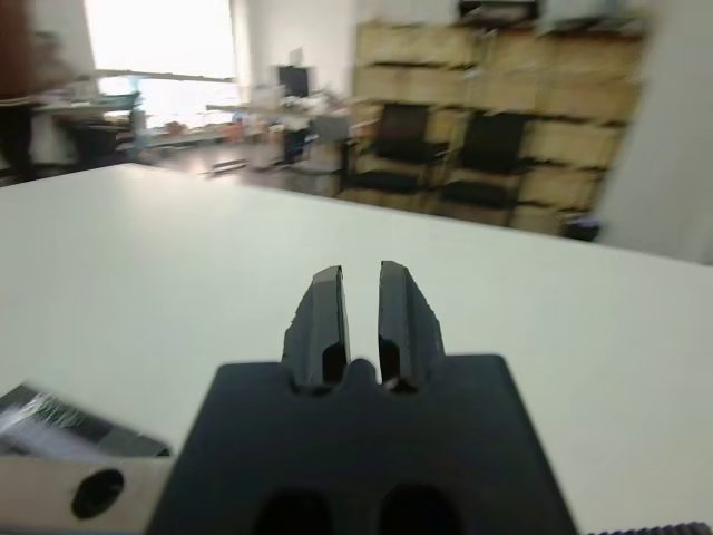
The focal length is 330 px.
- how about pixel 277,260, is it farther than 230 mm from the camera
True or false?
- True.
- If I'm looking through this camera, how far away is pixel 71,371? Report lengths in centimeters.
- 23.5 cm.
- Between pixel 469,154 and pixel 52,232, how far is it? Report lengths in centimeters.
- 237.9 cm.
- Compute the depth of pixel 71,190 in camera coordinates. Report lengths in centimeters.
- 60.8 cm.
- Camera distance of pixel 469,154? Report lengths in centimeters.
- 234.1 cm.
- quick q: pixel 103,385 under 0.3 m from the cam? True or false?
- True.
